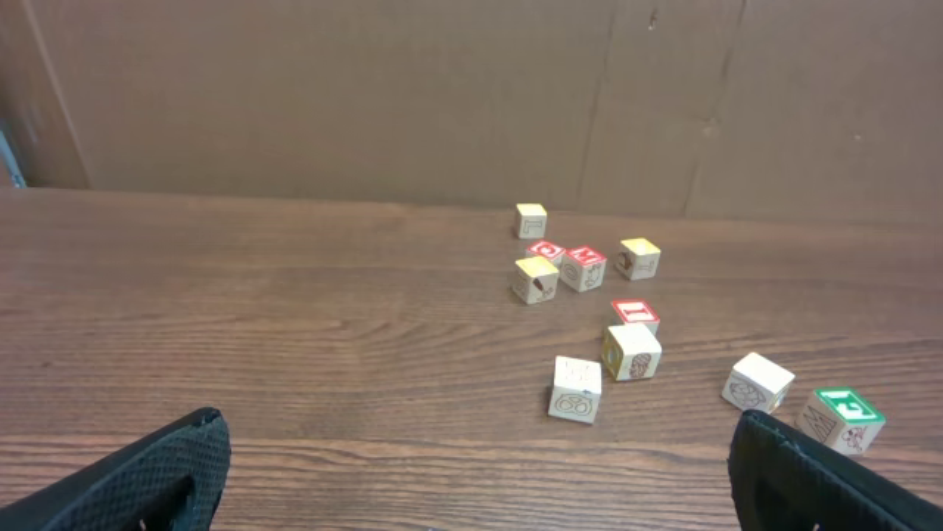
<question>Looking from the camera, should the label 'the red-bordered white cube at (584, 260) is on the right of the green-faced cube at (840, 419)' be rejected?</question>
<answer>Yes.</answer>
<question>If the picture were mirrored horizontally, on which side of the green-faced cube at (840, 419) would the red-bordered white cube at (584, 260) show up, left or right?</question>
<answer>Right.</answer>
<question>Which statement about distance from the camera is false: the red-bordered white cube at (584, 260) is nearer or the green-faced cube at (840, 419) is nearer?</question>
<answer>The red-bordered white cube is nearer.</answer>
<question>Applying a synthetic depth-of-field filter focused right near the lens, which would lose more detail, the green-faced cube at (840, 419) or the red-bordered white cube at (584, 260)?</question>
<answer>The red-bordered white cube.</answer>
<question>Suppose the image is a map with north at the bottom. Is the green-faced cube at (840, 419) north of the red-bordered white cube at (584, 260)?</question>
<answer>Yes.</answer>
